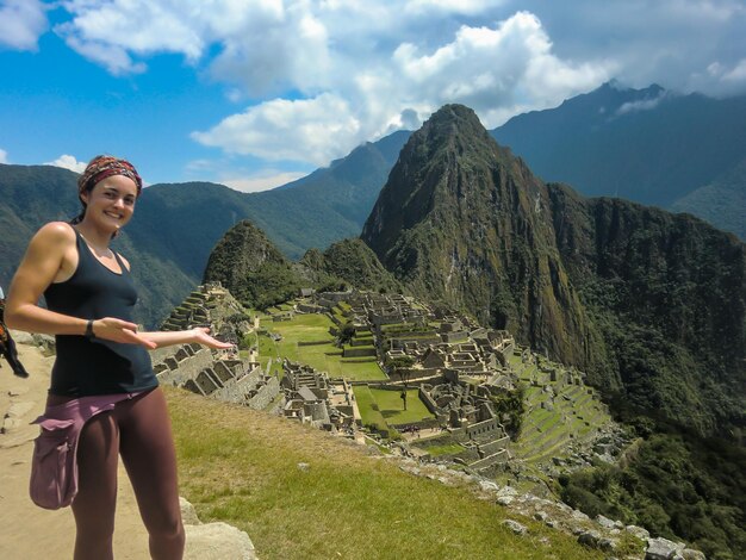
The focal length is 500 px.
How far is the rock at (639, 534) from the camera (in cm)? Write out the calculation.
Edge pixels: (626, 526), (649, 539)
True size ≈ 37.4 cm
Size in the image = √((649 - 626)² + (539 - 526)²) = 26 px
Depth = focal length · true size / size in the image = 500 · 37.4 / 26 = 719.2 cm
